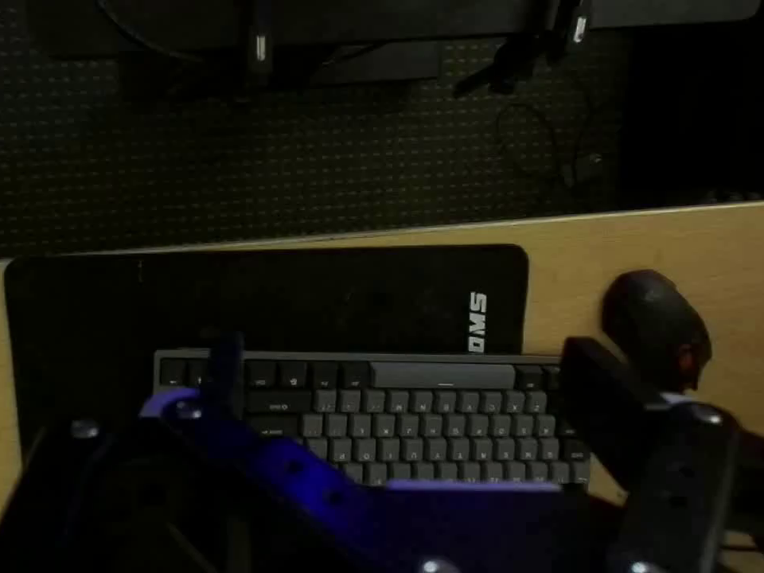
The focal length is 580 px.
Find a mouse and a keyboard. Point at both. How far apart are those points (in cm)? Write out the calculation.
Mouse: pixel (655, 328), depth ≈ 46.3 cm
Keyboard: pixel (440, 422), depth ≈ 46.9 cm
Offset in the image plane ≈ 18.5 cm
Depth offset = 46.9 - 46.3 = 0.6 cm
Straight-line distance = sqrt(offset in the image plane^2 + depth offset^2) = sqrt(18.5^2 + 0.6^2) = 18.5 cm
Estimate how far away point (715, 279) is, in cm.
49.9
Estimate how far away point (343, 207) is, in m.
1.174
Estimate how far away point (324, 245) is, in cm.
44.7
